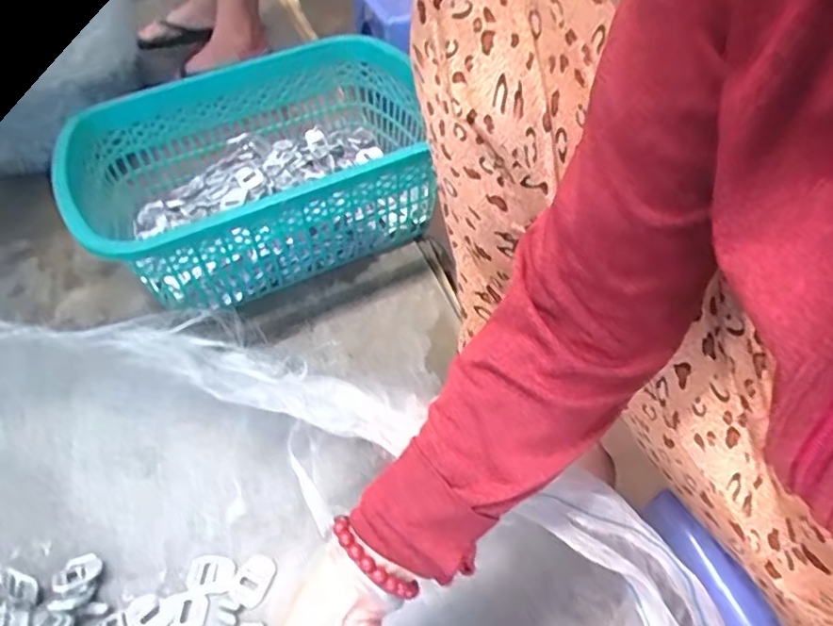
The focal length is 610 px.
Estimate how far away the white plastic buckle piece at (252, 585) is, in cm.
52.3
